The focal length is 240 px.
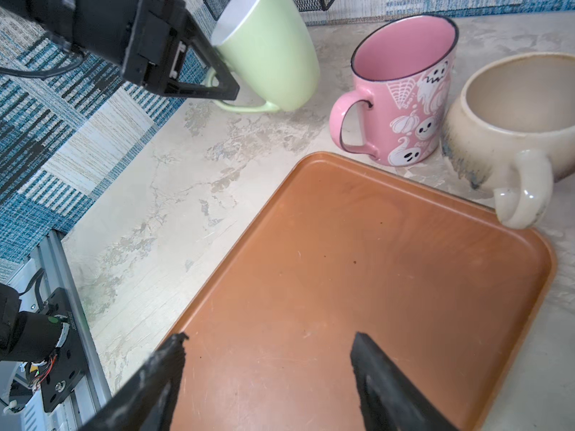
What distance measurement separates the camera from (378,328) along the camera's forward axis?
234mm

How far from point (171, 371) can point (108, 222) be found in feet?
1.730

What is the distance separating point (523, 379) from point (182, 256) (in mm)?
380

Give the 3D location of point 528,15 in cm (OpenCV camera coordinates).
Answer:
(31.9, -25.1, 34.7)

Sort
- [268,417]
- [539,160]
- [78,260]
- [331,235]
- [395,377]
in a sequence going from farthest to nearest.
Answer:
1. [78,260]
2. [331,235]
3. [268,417]
4. [539,160]
5. [395,377]

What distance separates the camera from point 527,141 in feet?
0.605

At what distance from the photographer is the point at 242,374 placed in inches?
10.02

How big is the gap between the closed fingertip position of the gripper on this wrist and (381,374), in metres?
0.042

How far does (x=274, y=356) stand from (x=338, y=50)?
0.493 m

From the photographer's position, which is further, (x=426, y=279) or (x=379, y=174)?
(x=379, y=174)

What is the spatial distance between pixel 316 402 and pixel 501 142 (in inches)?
9.81

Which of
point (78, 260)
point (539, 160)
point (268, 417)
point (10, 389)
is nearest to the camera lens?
point (539, 160)

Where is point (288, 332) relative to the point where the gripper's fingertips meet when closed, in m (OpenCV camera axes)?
(0.009, 0.066, 0.164)

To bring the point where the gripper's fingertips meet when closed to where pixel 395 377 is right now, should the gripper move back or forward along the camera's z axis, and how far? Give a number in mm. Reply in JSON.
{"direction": "back", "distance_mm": 21}

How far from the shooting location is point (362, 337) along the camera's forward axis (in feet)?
0.302

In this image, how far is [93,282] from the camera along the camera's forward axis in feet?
1.353

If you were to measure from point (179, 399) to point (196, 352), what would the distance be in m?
0.046

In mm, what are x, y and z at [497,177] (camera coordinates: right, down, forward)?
(170, -29, 211)

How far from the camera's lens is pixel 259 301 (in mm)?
285

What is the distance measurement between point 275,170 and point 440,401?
0.303 meters

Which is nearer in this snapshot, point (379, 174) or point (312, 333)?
point (312, 333)

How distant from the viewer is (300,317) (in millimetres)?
261

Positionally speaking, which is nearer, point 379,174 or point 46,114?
point 379,174

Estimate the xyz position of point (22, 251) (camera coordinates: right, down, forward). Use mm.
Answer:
(-639, 82, 534)

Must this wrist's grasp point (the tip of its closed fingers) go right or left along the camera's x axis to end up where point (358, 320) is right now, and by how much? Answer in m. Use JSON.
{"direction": "right", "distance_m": 0.076}

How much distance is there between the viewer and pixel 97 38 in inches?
6.51

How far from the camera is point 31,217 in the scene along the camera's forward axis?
0.523 meters
